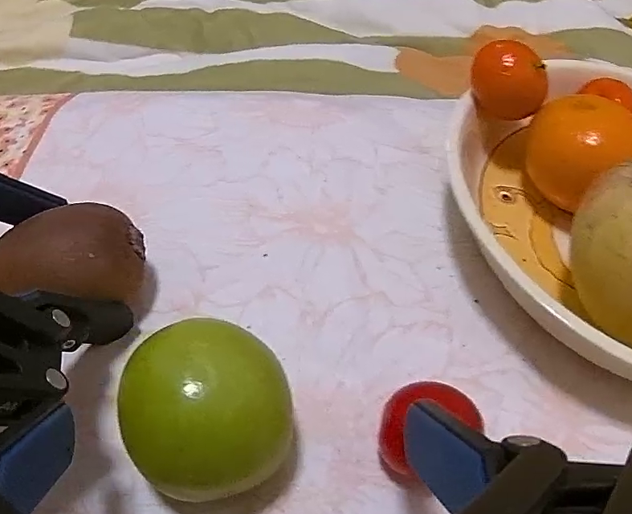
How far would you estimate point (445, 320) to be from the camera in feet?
0.743

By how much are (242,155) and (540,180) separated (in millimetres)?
141

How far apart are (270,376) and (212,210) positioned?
4.67 inches

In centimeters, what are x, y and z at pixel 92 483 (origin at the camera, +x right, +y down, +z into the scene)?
(-7.2, 7.6, 17.9)

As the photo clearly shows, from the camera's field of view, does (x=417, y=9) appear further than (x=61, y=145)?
Yes

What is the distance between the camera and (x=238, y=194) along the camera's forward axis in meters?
0.271

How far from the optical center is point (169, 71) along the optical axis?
678mm

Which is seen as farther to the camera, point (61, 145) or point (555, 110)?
point (61, 145)

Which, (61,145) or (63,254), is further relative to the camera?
(61,145)

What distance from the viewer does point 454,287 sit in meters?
0.236

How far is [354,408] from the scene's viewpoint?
202mm

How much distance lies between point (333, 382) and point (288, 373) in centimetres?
1.6

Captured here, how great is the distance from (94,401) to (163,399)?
0.061 m

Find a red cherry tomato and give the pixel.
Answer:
(394, 430)

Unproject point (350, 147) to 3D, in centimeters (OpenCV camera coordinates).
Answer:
(1.8, -5.4, 29.3)

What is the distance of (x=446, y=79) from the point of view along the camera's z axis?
0.651m

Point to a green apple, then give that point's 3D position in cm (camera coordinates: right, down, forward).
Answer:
[204, 408], at (-2.9, 4.0, 15.3)

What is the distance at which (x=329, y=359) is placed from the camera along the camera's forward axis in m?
0.215

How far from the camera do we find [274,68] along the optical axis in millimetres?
655

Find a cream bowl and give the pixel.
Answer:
(591, 341)
